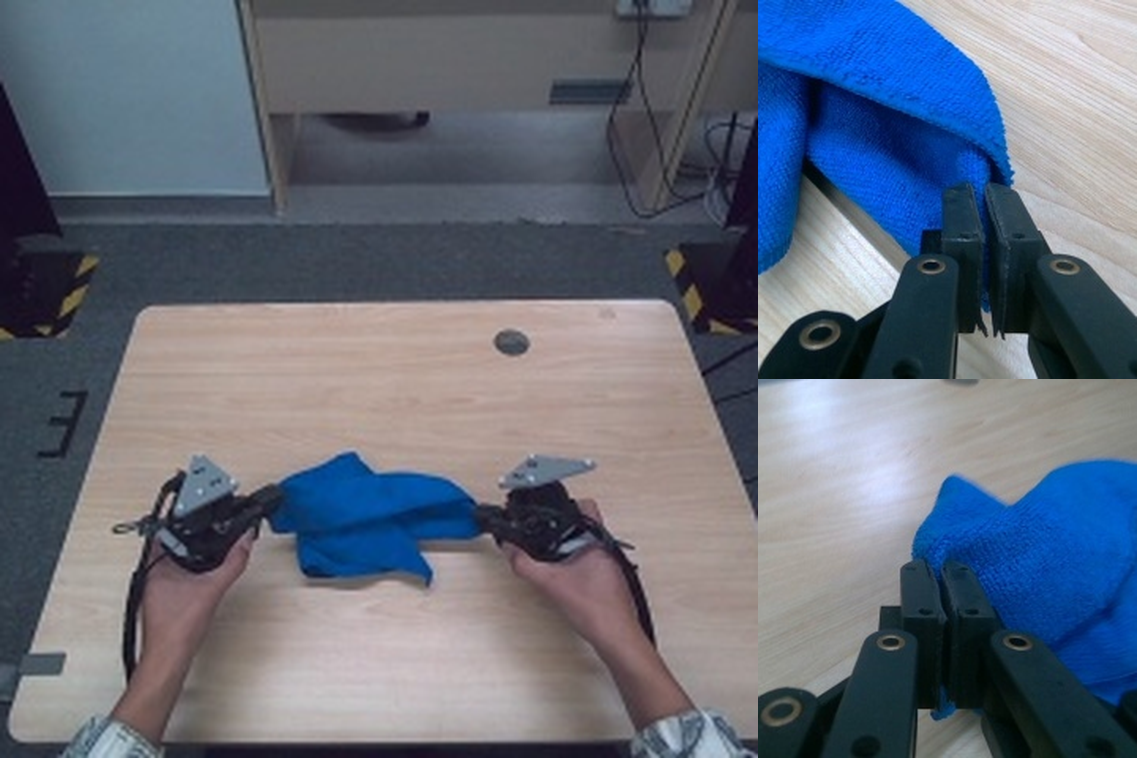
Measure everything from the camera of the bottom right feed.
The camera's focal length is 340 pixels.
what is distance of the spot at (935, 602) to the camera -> Maybe 3.4in.
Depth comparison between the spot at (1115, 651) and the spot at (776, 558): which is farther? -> I'd go with the spot at (776, 558).
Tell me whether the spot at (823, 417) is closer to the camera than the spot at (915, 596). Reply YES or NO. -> NO
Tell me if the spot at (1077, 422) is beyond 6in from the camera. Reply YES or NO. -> YES
